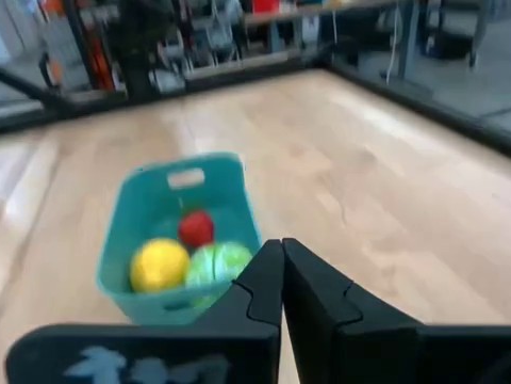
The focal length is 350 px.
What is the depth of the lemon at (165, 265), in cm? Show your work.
True size ≈ 3.9 cm
Opposite edges: (130, 265), (188, 265)
Apparent size = 188 - 130 = 58 px
Depth = focal length * true size / apparent size = 350 * 3.9 / 58 = 23.5 cm
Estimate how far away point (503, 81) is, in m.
2.739
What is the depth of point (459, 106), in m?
2.465
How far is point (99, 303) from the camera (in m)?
0.264
